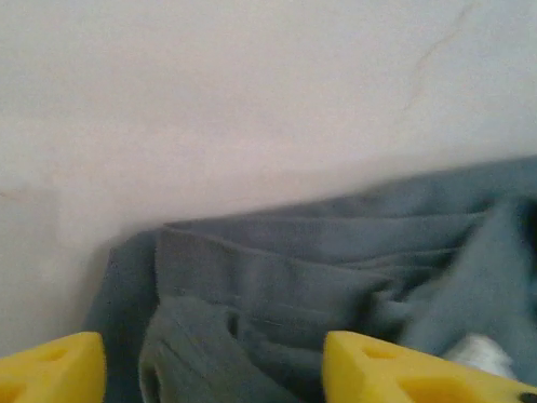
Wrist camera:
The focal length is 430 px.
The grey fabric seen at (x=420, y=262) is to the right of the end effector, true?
Yes.
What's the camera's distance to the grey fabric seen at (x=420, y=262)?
~15.8 centimeters.
